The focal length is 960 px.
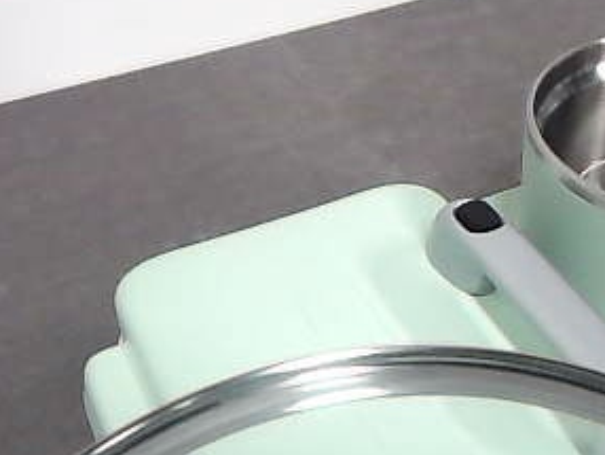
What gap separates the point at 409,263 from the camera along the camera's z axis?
16.85 inches

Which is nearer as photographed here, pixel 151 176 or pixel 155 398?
pixel 155 398

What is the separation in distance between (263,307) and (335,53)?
0.383m

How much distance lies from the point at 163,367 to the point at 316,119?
0.328 meters

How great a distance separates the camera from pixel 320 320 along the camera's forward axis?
1.322 feet

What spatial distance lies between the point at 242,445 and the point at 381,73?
430 mm

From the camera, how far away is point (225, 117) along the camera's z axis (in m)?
0.693

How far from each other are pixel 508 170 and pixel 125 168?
250 millimetres

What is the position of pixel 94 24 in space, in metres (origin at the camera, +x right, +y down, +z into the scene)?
(-0.146, -0.142, 0.722)

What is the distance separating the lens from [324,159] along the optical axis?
0.646 metres

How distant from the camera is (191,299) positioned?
419mm

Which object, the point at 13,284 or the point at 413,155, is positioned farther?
the point at 413,155

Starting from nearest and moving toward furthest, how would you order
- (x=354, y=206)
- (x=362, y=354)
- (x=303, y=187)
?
1. (x=362, y=354)
2. (x=354, y=206)
3. (x=303, y=187)

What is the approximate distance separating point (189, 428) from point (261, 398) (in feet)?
0.044

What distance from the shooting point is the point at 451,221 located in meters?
0.396

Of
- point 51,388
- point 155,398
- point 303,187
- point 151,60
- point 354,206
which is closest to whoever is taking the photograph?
point 155,398

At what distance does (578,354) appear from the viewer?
1.081ft

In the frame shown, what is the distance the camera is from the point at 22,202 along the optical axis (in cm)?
62.9

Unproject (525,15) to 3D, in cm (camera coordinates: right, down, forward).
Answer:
(18.0, -17.0, 78.3)

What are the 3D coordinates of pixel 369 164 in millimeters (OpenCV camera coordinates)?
(44, -42, 639)

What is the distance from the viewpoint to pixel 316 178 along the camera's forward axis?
2.067 feet

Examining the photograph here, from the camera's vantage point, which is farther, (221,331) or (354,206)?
(354,206)

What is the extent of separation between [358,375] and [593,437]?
185 mm
